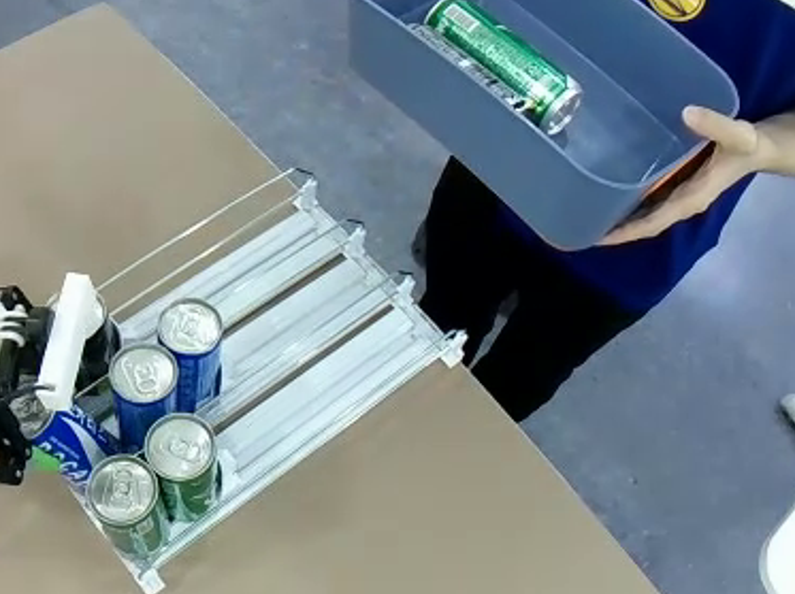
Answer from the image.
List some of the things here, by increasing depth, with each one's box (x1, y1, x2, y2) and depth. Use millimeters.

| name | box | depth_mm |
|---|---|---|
| blue soda can | [109, 345, 179, 453] | 562 |
| blue soda can | [13, 396, 117, 488] | 566 |
| blue soda can | [158, 298, 224, 413] | 584 |

